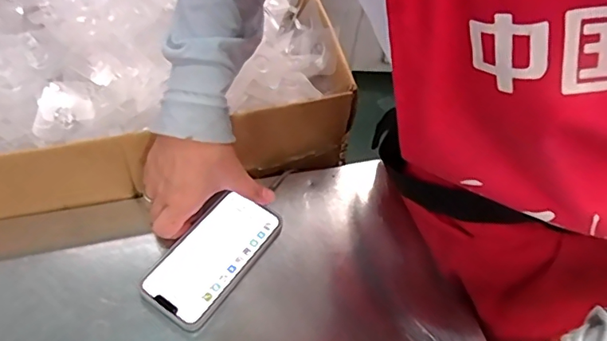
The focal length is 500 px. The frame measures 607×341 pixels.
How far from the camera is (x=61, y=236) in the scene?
0.555 metres

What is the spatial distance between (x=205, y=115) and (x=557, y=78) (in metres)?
0.285

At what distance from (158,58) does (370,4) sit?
1.304 feet

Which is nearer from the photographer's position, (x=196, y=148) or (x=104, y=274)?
(x=196, y=148)

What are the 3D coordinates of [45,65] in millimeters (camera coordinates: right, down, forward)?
(-298, -121, 578)

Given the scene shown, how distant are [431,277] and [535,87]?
0.324 m

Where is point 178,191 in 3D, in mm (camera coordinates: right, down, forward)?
(-116, 20, 466)

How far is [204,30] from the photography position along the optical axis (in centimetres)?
42.9

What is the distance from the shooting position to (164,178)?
476mm

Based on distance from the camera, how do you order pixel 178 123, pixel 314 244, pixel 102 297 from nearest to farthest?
1. pixel 178 123
2. pixel 102 297
3. pixel 314 244

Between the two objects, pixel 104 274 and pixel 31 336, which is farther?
pixel 104 274

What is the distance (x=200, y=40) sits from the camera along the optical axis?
0.427 metres

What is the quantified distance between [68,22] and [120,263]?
30.7 cm

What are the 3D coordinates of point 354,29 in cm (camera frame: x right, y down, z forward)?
(16.2, -44.6, 159.1)

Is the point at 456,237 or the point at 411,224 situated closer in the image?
the point at 456,237

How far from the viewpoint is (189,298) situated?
0.474 metres

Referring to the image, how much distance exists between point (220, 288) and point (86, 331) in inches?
4.95

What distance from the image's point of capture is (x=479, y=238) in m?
0.433

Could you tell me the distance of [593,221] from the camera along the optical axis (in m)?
0.289

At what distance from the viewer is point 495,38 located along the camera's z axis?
234 millimetres

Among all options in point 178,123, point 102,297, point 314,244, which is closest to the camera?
point 178,123

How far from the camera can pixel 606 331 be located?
0.278 m

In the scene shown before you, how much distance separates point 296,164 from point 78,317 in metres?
0.273
